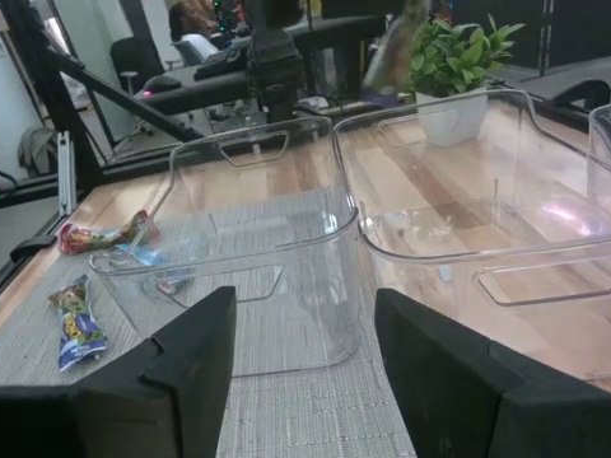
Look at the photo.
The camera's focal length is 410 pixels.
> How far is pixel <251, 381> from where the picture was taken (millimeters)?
approx. 292 millimeters
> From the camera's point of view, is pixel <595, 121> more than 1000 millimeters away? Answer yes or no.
no
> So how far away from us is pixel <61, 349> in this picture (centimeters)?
approx. 33.5 centimeters
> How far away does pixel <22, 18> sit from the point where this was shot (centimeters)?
approx. 58.4 centimeters
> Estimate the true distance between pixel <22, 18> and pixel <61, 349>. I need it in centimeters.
approx. 53.7 centimeters
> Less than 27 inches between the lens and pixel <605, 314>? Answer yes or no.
yes
